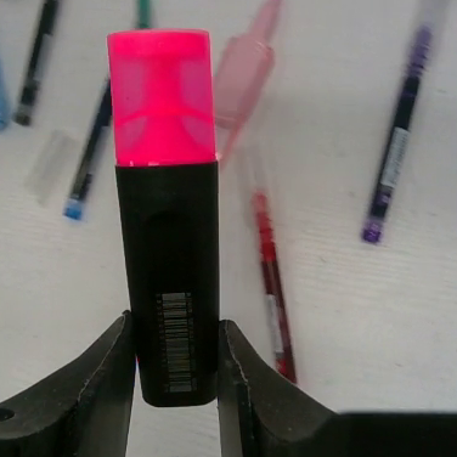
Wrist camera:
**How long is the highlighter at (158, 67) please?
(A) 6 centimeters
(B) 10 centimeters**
B

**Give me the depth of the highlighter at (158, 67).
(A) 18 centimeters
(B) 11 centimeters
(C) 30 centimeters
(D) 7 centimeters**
B

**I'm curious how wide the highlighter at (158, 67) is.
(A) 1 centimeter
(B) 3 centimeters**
B

